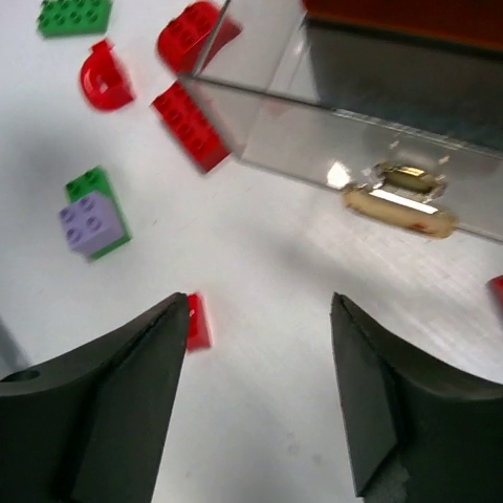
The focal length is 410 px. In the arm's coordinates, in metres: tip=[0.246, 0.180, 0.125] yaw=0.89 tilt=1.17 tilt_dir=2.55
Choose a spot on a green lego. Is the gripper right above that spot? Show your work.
Green lego: at (63, 18)
Spot straight below the gripper: (304, 332)
Gap right in the image: about -0.200 m
Gap up in the image: about 0.265 m
Image right, in the arm's axes = (cos(yaw), sin(yaw)) = (cos(0.89), sin(0.89)) = (0.629, 0.777)
Image up, in the arm's axes = (-sin(yaw), cos(yaw)) = (-0.777, 0.629)
Move = gap right * image right + gap up * image up = -0.200 * (0.629, 0.777) + 0.265 * (-0.777, 0.629) = (-0.332, 0.011) m
Target = tip + move = (0.246, 0.180) + (-0.332, 0.011) = (-0.086, 0.191) m
Length of the move = sqrt((-0.332)^2 + 0.011^2) = 0.332 m
Lined up (within 0.02 m)? 0.332 >= 0.02, so no
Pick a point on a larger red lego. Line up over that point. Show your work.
Larger red lego: at (184, 119)
Spot straight below the gripper: (304, 332)
Gap right in the image: about -0.079 m
Gap up in the image: about 0.146 m
Image right, in the arm's axes = (cos(yaw), sin(yaw)) = (cos(0.89), sin(0.89)) = (0.629, 0.777)
Image up, in the arm's axes = (-sin(yaw), cos(yaw)) = (-0.777, 0.629)
Move = gap right * image right + gap up * image up = -0.079 * (0.629, 0.777) + 0.146 * (-0.777, 0.629) = (-0.163, 0.030) m
Target = tip + move = (0.246, 0.180) + (-0.163, 0.030) = (0.083, 0.210) m
Length of the move = sqrt((-0.163)^2 + 0.030^2) = 0.166 m
Lined up before moving (within 0.02 m)? 0.166 >= 0.02, so no
